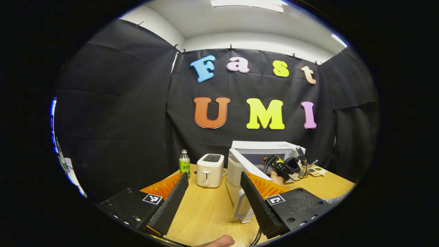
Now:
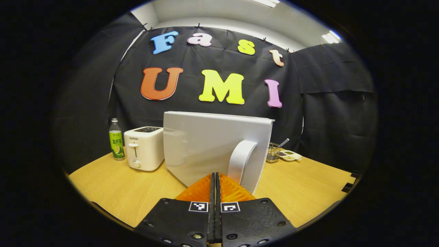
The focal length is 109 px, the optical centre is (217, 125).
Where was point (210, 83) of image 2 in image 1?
[254, 112]
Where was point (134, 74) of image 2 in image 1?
[185, 103]
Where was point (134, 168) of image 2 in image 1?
[203, 186]
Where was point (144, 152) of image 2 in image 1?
[212, 176]
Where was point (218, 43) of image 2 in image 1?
[255, 67]
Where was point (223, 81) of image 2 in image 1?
[266, 108]
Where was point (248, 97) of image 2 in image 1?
[287, 122]
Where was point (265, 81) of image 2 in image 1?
[301, 103]
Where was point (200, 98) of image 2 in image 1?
[247, 126]
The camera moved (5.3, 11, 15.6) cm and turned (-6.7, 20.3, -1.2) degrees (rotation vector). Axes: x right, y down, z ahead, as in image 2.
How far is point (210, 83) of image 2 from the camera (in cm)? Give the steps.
In image 1: (254, 112)
Lens distortion: too large to triangulate
Depth by eye ≈ 71.4 cm
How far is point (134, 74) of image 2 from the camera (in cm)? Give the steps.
In image 1: (185, 103)
Lens distortion: too large to triangulate
Depth by eye ≈ 55.4 cm
